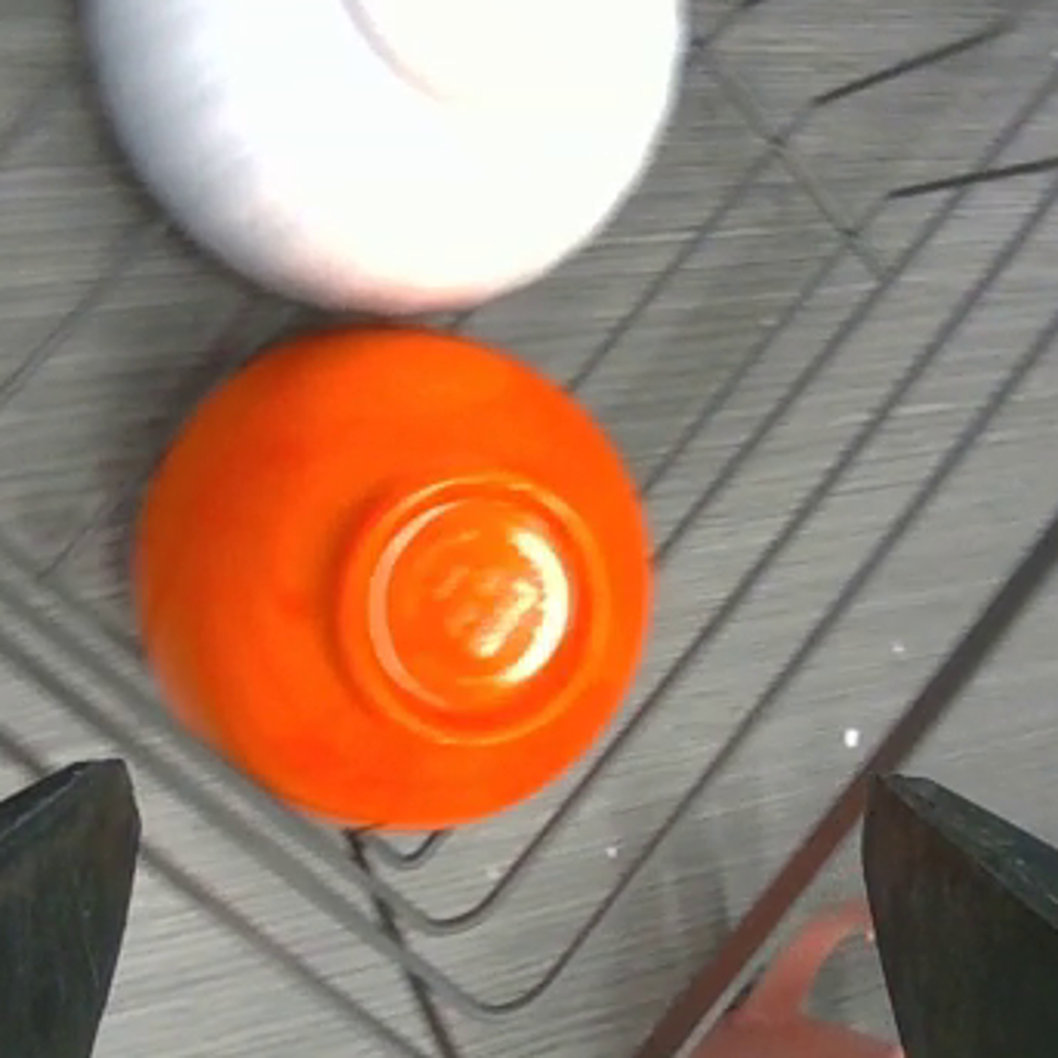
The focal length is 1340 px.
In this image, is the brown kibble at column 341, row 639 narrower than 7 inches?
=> The camera can't see the brown kibble from here.
Locate the orange bowl with one point.
=> column 390, row 575
